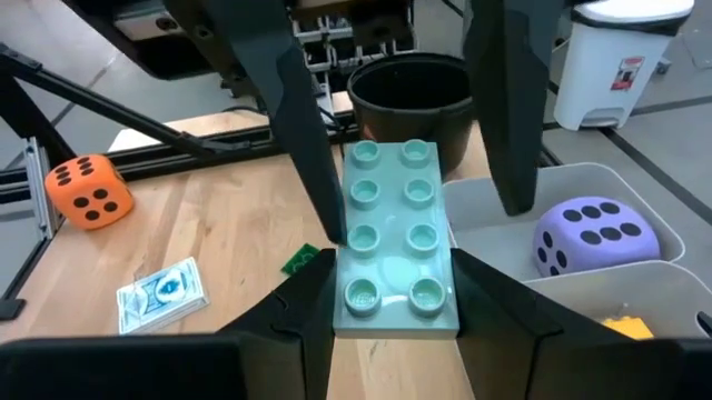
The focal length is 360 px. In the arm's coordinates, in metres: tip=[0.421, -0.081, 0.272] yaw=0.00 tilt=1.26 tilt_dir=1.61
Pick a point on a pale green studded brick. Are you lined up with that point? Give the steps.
Pale green studded brick: pixel (392, 240)
Going straight down, the gripper lands at: (392, 263)
Error right in the picture ≈ 0.000 m
Error up in the picture ≈ -0.001 m
Picture right, in the arm's axes = (cos(yaw), sin(yaw)) = (cos(0.00), sin(0.00)) = (1.000, 0.000)
Picture up, in the arm's axes = (-sin(yaw), cos(yaw)) = (0.000, 1.000)
Move = error right · picture right + error up · picture up = 0.000 · (1.000, 0.000) + (-0.001) · (0.000, 1.000) = (0.000, -0.001) m
Goal = tip + move = (0.421, -0.081) + (0.000, -0.001) = (0.421, -0.082) m
Length of the move = √(0.000² + (-0.001)²) = 0.001 m
Lined up (within 0.02 m)? 0.001 < 0.02, so yes
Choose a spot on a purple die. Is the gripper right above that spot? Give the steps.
Purple die: pixel (589, 236)
Going straight down, the gripper lands at: (392, 263)
Error right in the picture ≈ 0.182 m
Error up in the picture ≈ 0.161 m
Picture right, in the arm's axes = (cos(yaw), sin(yaw)) = (cos(0.00), sin(0.00)) = (1.000, 0.000)
Picture up, in the arm's axes = (-sin(yaw), cos(yaw)) = (0.000, 1.000)
Move = error right · picture right + error up · picture up = 0.182 · (1.000, 0.000) + 0.161 · (0.000, 1.000) = (0.182, 0.161) m
Goal = tip + move = (0.421, -0.081) + (0.182, 0.161) = (0.603, 0.080) m
Length of the move = √(0.182² + 0.161²) = 0.243 m
Lined up (within 0.02 m)? 0.243 ≥ 0.02, so no
